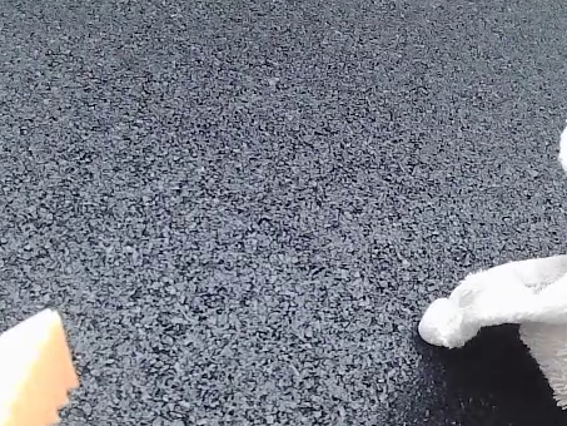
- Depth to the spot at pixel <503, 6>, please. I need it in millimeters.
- 301 millimeters
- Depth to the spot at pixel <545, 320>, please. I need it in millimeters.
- 145 millimeters
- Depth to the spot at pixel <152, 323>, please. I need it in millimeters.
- 182 millimeters
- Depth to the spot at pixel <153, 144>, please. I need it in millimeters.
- 216 millimeters
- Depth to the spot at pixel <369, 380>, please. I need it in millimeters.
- 184 millimeters
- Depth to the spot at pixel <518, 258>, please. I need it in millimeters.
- 217 millimeters
